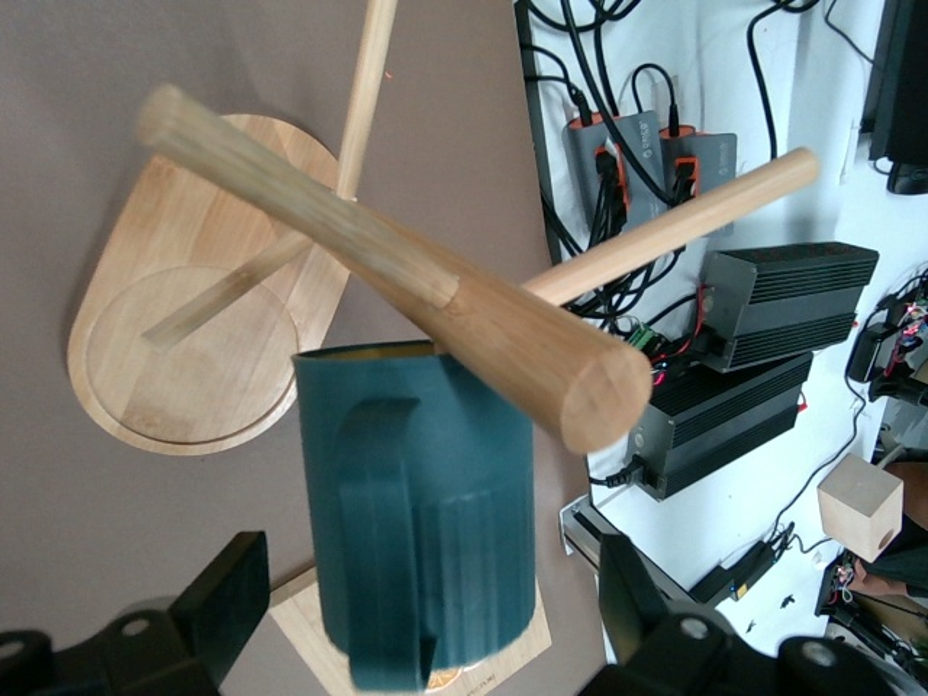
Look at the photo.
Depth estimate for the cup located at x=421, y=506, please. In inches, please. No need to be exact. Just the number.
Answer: 6
